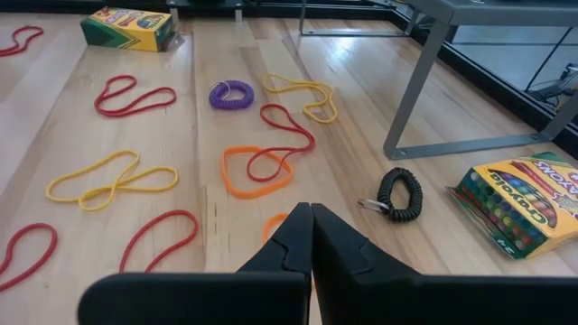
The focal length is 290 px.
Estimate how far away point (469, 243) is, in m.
0.219
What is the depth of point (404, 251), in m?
0.208
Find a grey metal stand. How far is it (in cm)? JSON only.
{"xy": [458, 147], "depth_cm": 30.4}
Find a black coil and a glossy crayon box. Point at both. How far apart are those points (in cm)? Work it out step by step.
Black coil: pixel (400, 216), depth ≈ 22.1 cm
Glossy crayon box: pixel (520, 190), depth ≈ 22.7 cm
Gap across the image ≈ 9.9 cm
Depth gap = 22.7 - 22.1 = 0.6 cm
Straight-line distance = sqrt(gap across the image^2 + depth gap^2) = sqrt(9.9^2 + 0.6^2) = 9.9 cm
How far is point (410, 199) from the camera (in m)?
0.238
